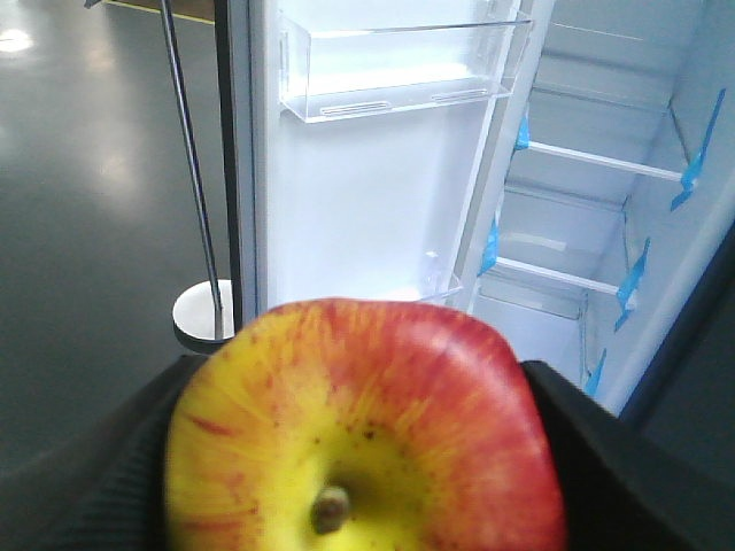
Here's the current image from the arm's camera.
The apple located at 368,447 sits 0.09 m from the camera.
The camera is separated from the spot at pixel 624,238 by 1.25 m.
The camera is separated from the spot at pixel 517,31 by 0.65 m.
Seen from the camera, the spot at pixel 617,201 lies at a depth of 1.34 m.
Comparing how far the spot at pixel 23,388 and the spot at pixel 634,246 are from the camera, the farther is the spot at pixel 23,388.
